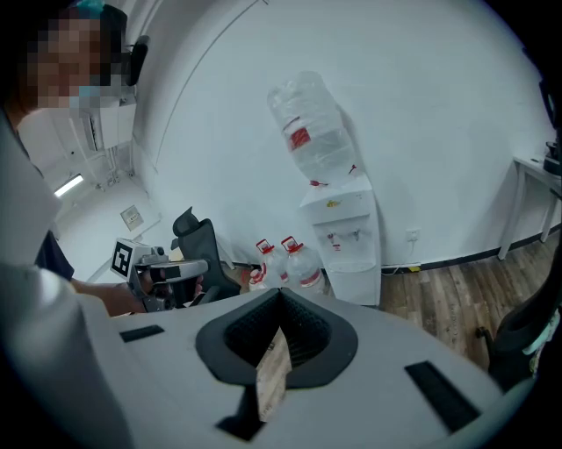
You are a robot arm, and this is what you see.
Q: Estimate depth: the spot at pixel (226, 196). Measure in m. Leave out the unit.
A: 1.188
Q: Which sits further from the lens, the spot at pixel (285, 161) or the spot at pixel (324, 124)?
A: spot at pixel (285, 161)
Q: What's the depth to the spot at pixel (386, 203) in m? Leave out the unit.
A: 0.620
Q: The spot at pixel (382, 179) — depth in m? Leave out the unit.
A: 0.572
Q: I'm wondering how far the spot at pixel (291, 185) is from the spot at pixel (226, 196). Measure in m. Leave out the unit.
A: 0.678
